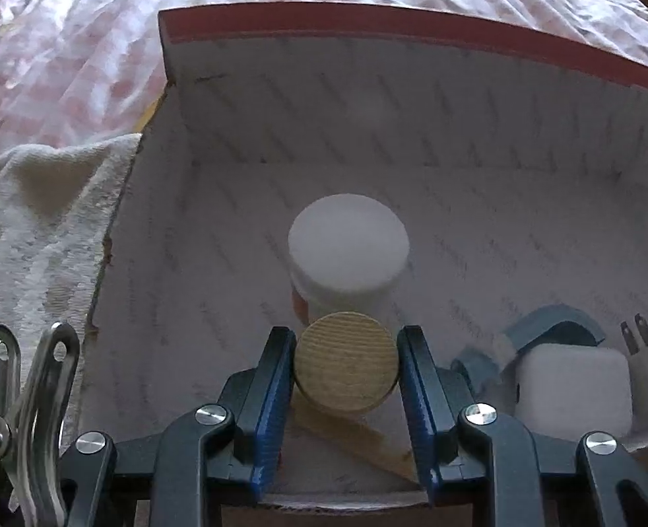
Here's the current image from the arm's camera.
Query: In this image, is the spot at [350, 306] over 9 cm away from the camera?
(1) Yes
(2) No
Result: (1) Yes
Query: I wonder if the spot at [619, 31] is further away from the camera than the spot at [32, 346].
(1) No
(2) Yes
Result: (2) Yes
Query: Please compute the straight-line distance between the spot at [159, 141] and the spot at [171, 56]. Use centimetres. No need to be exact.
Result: 4 cm
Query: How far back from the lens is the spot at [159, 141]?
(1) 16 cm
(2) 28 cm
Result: (1) 16 cm
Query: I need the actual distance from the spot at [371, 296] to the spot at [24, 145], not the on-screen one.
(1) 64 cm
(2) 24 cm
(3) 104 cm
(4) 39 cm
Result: (2) 24 cm
